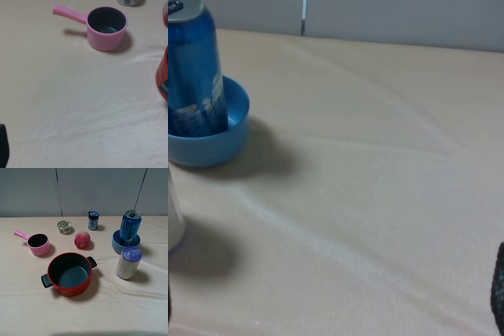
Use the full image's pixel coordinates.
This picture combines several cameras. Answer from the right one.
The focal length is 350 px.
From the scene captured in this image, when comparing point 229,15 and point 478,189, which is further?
point 229,15

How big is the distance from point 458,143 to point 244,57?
1.284 ft

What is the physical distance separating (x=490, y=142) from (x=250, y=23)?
0.488m

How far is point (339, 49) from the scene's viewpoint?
2.195ft

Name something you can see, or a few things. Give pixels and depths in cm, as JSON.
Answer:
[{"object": "bowl", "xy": [230, 137], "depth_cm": 42.0}]

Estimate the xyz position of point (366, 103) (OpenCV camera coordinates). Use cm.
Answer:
(5.0, -10.4, 56.8)

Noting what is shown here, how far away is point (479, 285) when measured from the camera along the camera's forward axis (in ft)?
1.246

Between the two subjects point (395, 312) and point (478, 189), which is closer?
point (395, 312)

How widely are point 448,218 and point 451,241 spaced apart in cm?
3.1

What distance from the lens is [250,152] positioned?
47.1 centimetres

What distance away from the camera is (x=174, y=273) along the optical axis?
351mm

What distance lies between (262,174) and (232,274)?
0.448 feet

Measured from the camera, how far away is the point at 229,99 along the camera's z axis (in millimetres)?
478

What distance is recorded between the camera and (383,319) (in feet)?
1.135

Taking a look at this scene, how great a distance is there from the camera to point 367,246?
396mm

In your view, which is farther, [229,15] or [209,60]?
[229,15]

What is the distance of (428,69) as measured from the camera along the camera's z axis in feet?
2.141

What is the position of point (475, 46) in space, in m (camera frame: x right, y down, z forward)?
(0.278, -0.243, 0.715)
